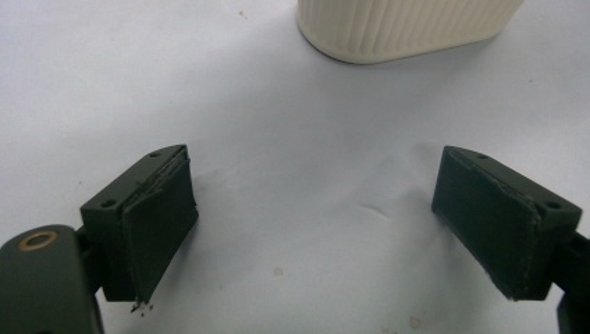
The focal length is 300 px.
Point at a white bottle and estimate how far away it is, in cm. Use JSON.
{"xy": [365, 31], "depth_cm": 11.3}
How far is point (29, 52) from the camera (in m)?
0.128
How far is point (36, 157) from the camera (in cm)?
10.8
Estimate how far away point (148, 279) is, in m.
0.068
